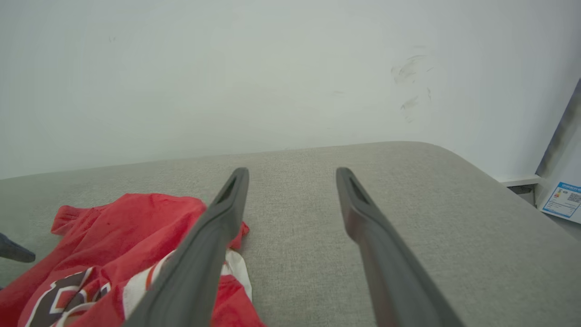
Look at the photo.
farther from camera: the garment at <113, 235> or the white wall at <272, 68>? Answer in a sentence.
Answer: Comparing how far the garment at <113, 235> and the white wall at <272, 68> are from the camera, the farther is the white wall.
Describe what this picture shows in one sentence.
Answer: Two dark gripper fingers reach over a grey surface in front of a plain wall, with a crumpled piece of clothing lying at the lower left.
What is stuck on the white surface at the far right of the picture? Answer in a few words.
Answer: A blue and white label
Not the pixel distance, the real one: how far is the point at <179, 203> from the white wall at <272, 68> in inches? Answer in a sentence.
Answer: The point at <179, 203> and the white wall at <272, 68> are 16.7 inches apart.
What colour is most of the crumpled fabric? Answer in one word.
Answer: Red
